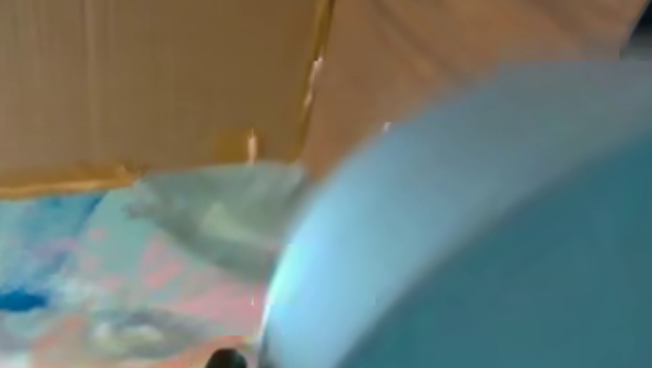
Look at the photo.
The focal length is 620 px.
Looking through the camera, the point at (164, 105) is about 19 inches away.
Of the point at (508, 321) and the point at (31, 35), the one sitting further away is the point at (31, 35).
In this image, the point at (168, 180) is behind the point at (60, 119) by roughly 4 inches.
